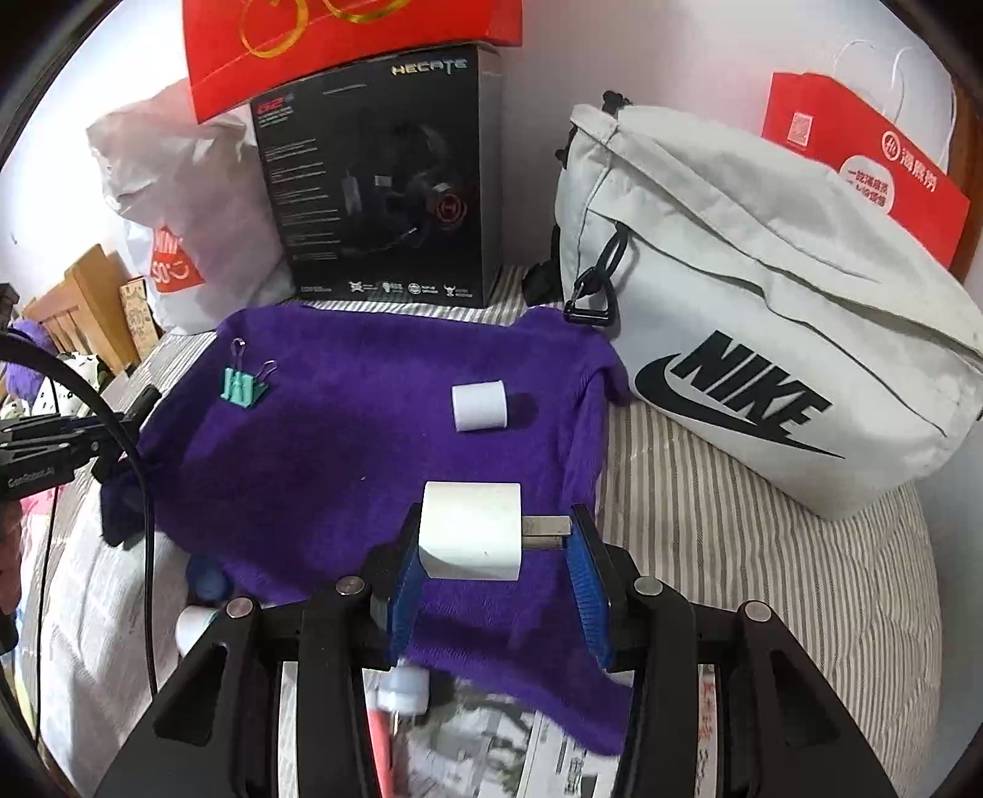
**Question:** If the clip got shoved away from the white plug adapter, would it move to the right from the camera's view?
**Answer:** No

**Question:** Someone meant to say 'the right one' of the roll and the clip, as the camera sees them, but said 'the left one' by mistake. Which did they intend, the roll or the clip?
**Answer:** The roll

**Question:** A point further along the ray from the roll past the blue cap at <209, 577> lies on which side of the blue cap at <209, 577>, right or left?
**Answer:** Left

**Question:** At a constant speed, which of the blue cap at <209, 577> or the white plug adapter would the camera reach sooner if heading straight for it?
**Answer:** The white plug adapter

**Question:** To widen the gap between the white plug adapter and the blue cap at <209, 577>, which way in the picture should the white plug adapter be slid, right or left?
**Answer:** Right

